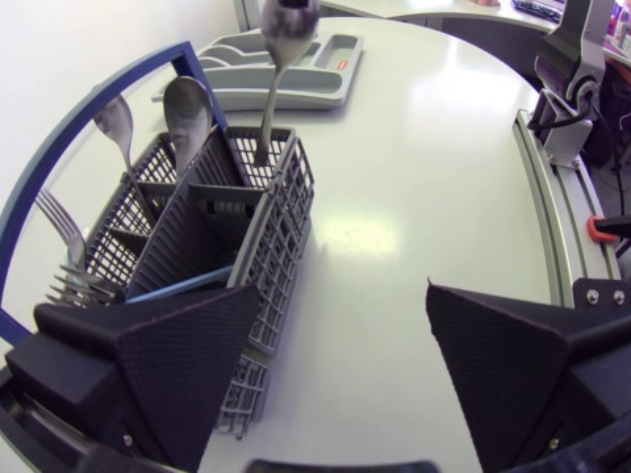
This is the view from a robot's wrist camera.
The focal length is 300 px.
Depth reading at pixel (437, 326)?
approx. 0.094 m
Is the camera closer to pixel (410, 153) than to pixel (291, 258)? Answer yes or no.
no
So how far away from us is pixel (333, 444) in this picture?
approx. 0.198 m
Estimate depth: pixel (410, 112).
approx. 0.404 m
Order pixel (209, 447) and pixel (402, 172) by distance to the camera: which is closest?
pixel (209, 447)
